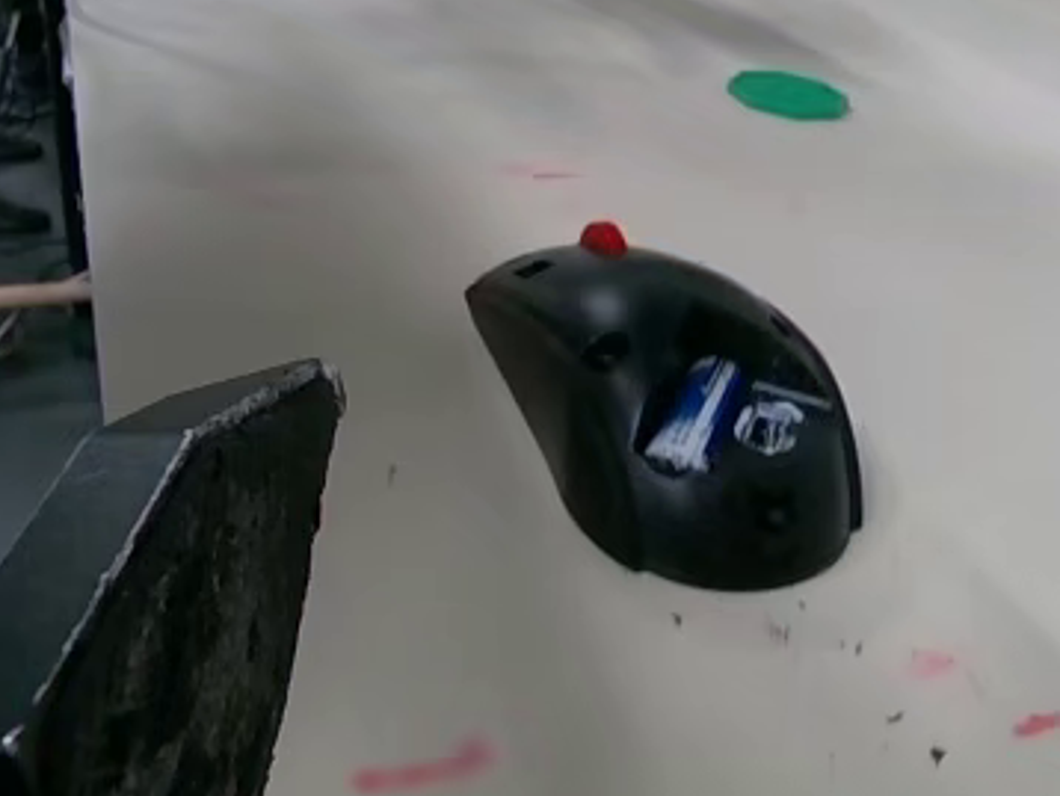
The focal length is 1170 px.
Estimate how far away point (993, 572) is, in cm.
22.2
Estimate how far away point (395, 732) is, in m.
0.17
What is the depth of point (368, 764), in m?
0.16
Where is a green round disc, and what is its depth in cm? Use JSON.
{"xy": [777, 93], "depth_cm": 46.4}
